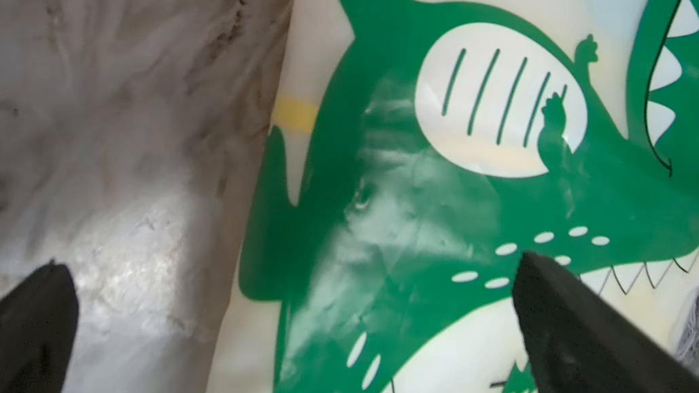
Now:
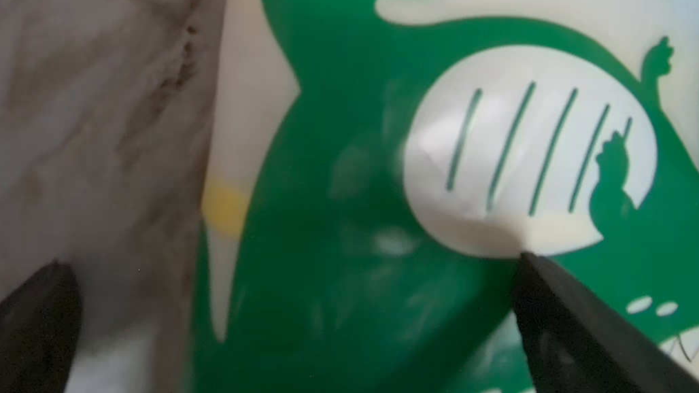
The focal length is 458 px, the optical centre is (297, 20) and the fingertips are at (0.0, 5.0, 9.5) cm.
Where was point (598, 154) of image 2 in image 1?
[543, 107]
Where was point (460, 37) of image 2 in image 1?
[453, 13]
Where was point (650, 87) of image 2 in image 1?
[582, 68]
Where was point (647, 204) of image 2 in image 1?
[580, 152]
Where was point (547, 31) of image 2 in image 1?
[507, 17]
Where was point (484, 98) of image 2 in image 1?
[467, 55]
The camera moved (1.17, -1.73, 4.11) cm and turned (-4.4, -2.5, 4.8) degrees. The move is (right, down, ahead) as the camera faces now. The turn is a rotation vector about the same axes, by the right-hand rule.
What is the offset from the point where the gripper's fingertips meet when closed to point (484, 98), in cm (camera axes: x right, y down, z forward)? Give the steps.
In image 1: (467, 55)
Lens distortion: small
Corrected for the turn = (467, 55) rotated by (4.4, 2.5, -4.8) degrees = (491, 5)
Shift in y = 5 - 98 = -93 px
Pixels from centre = 5 - 20 = -15 px
Depth = (focal length * move down - pixels from centre * move ahead) / shift = (458 * (-1.73) - (-15) * 4.11) / (-93) = (-792.34 - (-61.65)) / (-93) = -730.69 / (-93) = 7.9 cm
Right of the camera = (x - centre x) * depth / focal length = (484 - 297) * 7.9 / 458 = 3.2 cm
Down from the camera = (y - centre y) * depth / focal length = (98 - 20) * 7.9 / 458 = 1.3 cm
Offset = (right, down, depth) - fingertips = (3.2, 1.3, 7.9) - (0.0, 5.0, 9.5) = (3.2, -3.7, -1.6) cm
Would the fingertips close on that exact spot? no
